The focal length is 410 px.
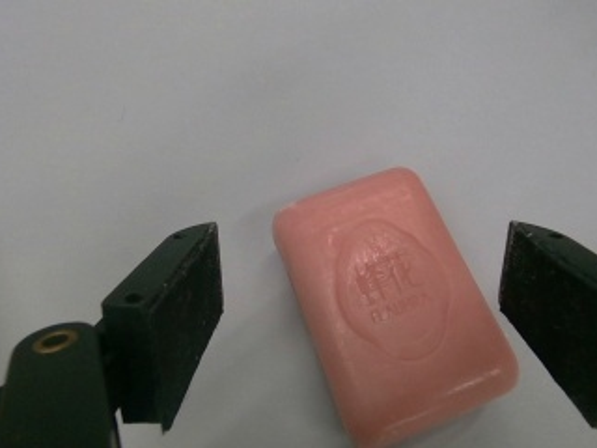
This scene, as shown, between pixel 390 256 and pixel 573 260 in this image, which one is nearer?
pixel 573 260

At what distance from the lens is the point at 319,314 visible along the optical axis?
11.6 centimetres

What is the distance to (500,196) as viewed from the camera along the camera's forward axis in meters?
0.156

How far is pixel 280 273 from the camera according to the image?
149mm

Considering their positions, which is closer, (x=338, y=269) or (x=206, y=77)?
(x=338, y=269)

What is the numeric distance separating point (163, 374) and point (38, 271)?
0.111 m

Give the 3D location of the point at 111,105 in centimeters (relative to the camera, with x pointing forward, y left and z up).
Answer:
(18.2, 8.2, 5.2)

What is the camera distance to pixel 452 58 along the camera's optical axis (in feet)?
0.603

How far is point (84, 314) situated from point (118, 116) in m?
0.085

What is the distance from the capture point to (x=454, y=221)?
15.3 centimetres

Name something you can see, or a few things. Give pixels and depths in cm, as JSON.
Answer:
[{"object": "pink soap bar", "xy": [396, 303], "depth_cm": 11.4}]

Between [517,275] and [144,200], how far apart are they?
134mm

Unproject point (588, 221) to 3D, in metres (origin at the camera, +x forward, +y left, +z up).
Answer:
(0.150, -0.112, 0.001)

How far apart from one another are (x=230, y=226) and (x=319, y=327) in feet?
0.196

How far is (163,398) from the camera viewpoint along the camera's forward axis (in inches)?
2.77

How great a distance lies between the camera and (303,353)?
0.137m

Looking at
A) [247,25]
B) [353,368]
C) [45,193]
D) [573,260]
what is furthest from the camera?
[247,25]

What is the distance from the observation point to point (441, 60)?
18.3cm
